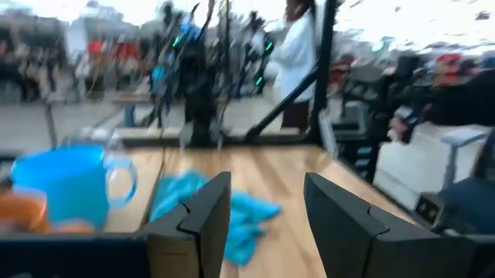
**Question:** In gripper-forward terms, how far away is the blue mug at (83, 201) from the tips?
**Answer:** 14.8cm.

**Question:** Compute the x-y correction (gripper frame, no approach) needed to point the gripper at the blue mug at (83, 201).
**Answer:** 20.2cm left; 10.7cm down.

